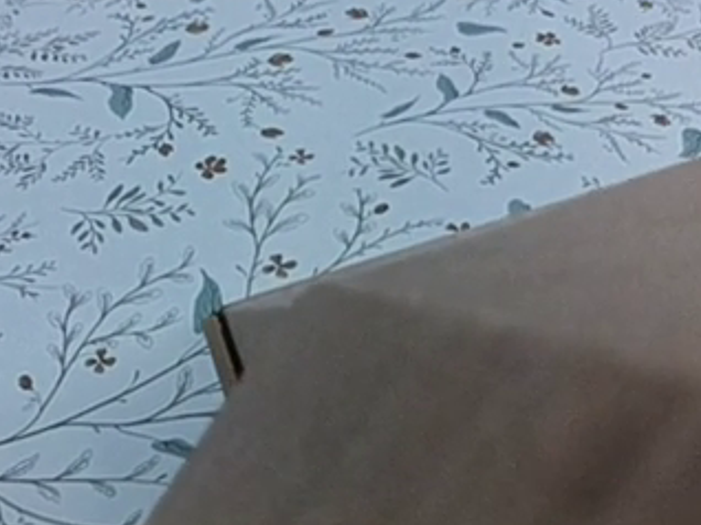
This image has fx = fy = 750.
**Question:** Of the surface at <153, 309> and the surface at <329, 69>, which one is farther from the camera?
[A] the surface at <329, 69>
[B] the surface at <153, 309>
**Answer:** A

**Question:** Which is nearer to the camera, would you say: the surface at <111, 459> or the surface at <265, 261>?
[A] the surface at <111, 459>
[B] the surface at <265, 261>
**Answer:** A

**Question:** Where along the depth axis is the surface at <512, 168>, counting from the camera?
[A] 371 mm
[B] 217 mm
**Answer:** A

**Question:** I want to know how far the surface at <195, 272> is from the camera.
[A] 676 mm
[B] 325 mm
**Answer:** B

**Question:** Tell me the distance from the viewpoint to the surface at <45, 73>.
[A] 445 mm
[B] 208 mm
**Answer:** A

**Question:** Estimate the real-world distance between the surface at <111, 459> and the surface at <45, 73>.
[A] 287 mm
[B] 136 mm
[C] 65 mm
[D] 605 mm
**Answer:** A

